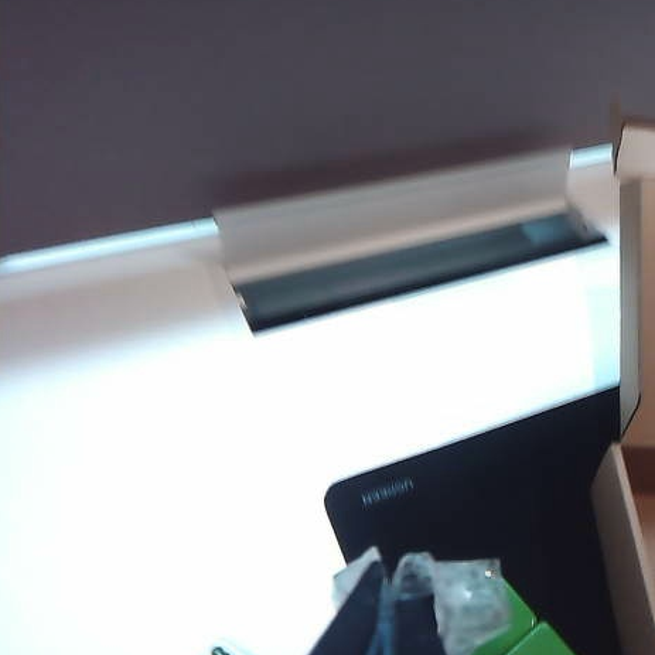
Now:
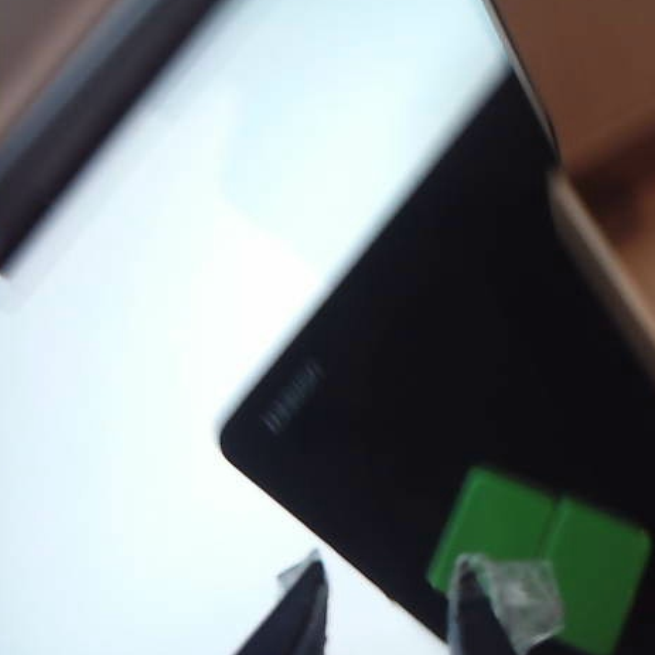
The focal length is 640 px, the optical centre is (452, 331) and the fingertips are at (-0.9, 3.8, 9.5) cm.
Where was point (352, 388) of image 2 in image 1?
[427, 506]
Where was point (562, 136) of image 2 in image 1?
[633, 422]
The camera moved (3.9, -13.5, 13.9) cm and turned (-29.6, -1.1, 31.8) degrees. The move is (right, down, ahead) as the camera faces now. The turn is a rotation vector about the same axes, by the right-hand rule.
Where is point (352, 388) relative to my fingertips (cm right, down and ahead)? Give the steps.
Same point in image 1: (427, 506)
Lens distortion: small
With the camera's turn undone = (427, 506) rotated by (29.6, 1.1, -31.8) degrees = (443, 168)
Disparity in y = 168 − 388 = -220 px
Pixels from centre = 168 − 331 = -163 px
Depth = (focal length × move down − pixels from centre × move ahead) ÷ disparity = (640 × (-13.5) − (-163) × 13.9) ÷ (-220) = (-8640 − (-2265.7)) ÷ (-220) = -6374.3 ÷ (-220) = 29.0 cm
Right of the camera = (x − centre x) × depth ÷ focal length = (352 − 452) × 29.0 ÷ 640 = -4.5 cm
Down from the camera = (y − centre y) × depth ÷ focal length = (388 − 331) × 29.0 ÷ 640 = 2.6 cm
Offset = (right, down, depth) − fingertips = (-4.5, 2.6, 29.0) − (-0.9, 3.8, 9.5) = (-3.6, -1.2, 19.5) cm
Between the fingers? no
